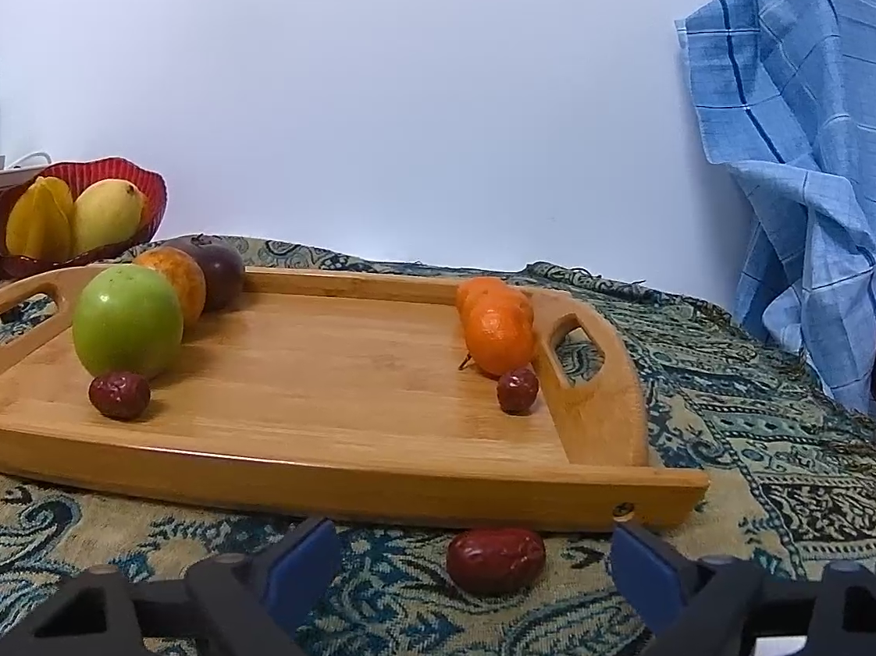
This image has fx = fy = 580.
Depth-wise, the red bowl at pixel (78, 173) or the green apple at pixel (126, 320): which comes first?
green apple
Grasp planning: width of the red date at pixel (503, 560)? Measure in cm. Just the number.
2.1
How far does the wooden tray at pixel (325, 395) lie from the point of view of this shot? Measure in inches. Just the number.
10.6
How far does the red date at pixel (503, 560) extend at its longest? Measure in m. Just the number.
0.031
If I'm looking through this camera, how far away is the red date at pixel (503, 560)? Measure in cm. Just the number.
17.5
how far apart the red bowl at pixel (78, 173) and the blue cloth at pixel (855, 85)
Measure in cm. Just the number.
99.4
